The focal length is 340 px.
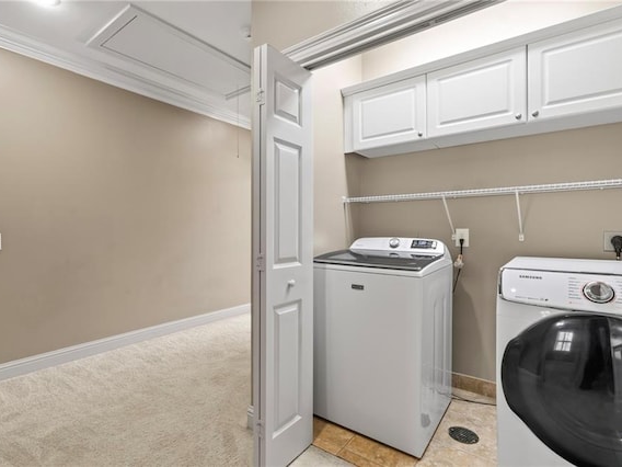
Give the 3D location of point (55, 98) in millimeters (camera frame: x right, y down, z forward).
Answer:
(-2077, -1097, 2723)

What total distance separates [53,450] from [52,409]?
47cm

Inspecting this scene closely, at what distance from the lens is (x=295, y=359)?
169 cm

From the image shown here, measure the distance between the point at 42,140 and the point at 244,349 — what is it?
2.41m

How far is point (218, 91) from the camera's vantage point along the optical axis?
142 inches

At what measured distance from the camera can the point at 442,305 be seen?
202cm

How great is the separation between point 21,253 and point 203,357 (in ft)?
5.33

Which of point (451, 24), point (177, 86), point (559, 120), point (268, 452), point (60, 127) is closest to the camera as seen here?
point (268, 452)

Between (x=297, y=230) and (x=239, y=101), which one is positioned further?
(x=239, y=101)

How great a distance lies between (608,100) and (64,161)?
3.64 metres

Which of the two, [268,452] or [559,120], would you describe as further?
[559,120]

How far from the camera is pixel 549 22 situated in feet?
6.55

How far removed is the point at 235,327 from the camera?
380 cm

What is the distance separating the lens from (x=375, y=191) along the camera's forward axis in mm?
2693

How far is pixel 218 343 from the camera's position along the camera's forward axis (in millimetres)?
3293

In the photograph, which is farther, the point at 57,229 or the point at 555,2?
the point at 57,229

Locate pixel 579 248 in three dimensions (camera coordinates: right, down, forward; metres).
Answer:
(1.50, 0.08, 1.97)

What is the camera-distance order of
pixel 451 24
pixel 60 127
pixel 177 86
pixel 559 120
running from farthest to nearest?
pixel 177 86 > pixel 60 127 > pixel 451 24 > pixel 559 120

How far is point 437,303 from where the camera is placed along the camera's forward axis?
75.6 inches

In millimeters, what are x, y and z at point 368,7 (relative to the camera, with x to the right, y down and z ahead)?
(255, -1007, 1541)

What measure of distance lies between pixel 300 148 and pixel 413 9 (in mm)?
744

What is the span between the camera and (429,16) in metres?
1.42

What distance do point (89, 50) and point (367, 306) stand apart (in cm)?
295
